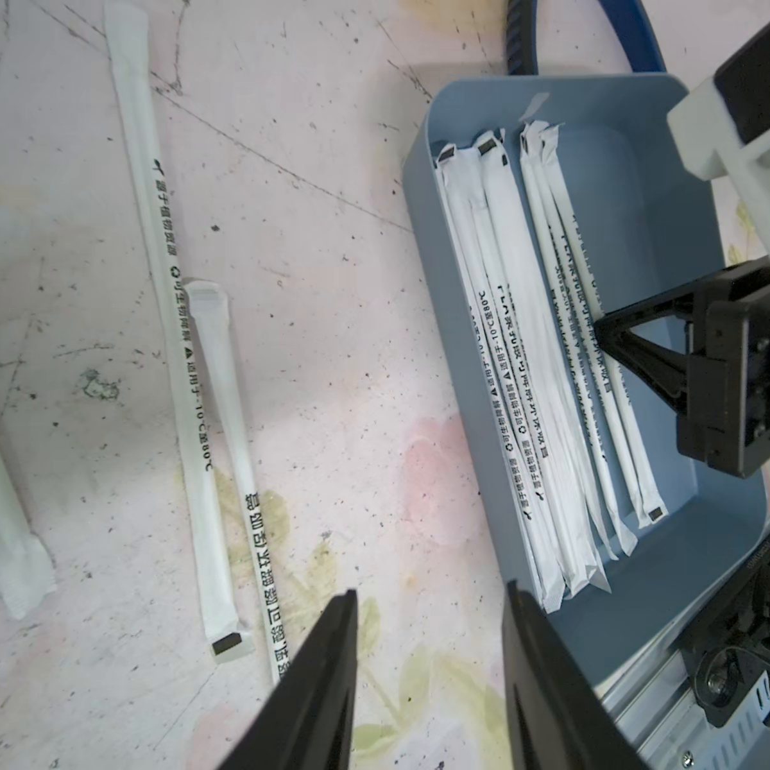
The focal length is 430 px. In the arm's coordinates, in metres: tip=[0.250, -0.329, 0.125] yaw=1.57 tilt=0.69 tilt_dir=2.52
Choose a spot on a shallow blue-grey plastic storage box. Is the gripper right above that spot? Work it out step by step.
Shallow blue-grey plastic storage box: pixel (643, 206)
Going straight down, the gripper lands at: (326, 514)
Error right in the image ≈ 0.201 m
Error up in the image ≈ 0.169 m
Image right, in the arm's axes = (cos(yaw), sin(yaw)) = (cos(1.57), sin(1.57)) = (0.001, 1.000)
Image up, in the arm's axes = (-sin(yaw), cos(yaw)) = (-1.000, 0.001)
Move = error right * image right + error up * image up = 0.201 * (0.001, 1.000) + 0.169 * (-1.000, 0.001) = (-0.169, 0.201) m
Goal = tip + move = (0.250, -0.329) + (-0.169, 0.201) = (0.081, -0.128) m
Distance to move = sqrt((-0.169)^2 + 0.201^2) = 0.263 m
Lined up (within 0.02 m)? 0.263 >= 0.02, so no
